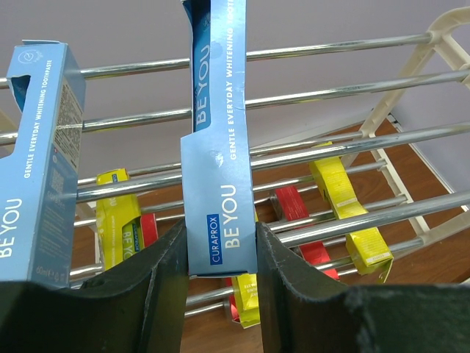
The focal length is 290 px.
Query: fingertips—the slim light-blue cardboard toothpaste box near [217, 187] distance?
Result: 27 millimeters away.
